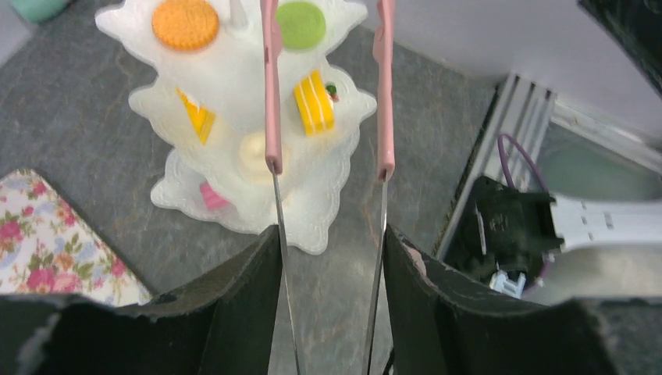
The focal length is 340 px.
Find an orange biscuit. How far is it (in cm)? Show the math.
Location: (185, 19)
Endpoints: (152, 25), (219, 25)
Span in the image = 219 - 152 = 67 px
Real span ≈ 4.8 cm
Depth = focal length × real span / span in the image = 340 × 4.8 / 67 = 24.4 cm
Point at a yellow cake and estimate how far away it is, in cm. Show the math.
Location: (311, 95)
Endpoints: (298, 107), (329, 98)
Span in the image = √((329 - 298)² + (107 - 98)²) = 32 px
Real span ≈ 3.4 cm
Depth = focal length × real span / span in the image = 340 × 3.4 / 32 = 36.1 cm
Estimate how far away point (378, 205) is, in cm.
49.5
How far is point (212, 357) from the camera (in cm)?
6.3
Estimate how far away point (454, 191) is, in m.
0.512
